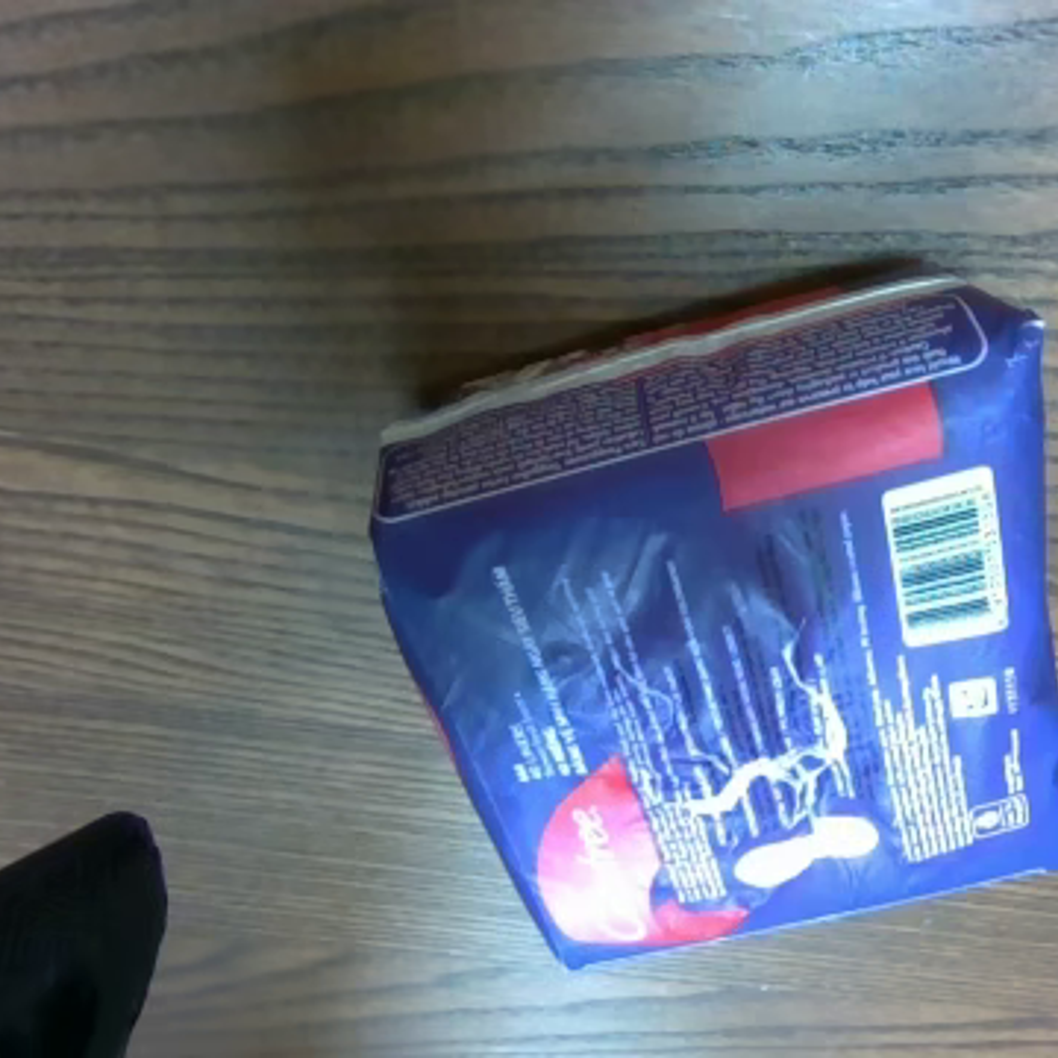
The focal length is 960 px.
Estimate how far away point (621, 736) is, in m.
0.181
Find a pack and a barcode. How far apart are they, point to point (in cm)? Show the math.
Pack: at (706, 527), depth: about 16.0 cm
Barcode: at (941, 512), depth: about 16.0 cm
Difference across the image: about 3.9 cm
Depth difference = 16.0 - 16.0 = 0.0 cm
Straight-line distance = sqrt(difference across the image^2 + depth difference^2) = sqrt(3.9^2 + 0.0^2) = 3.9 cm
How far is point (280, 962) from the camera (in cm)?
29.8
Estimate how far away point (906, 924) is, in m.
0.292
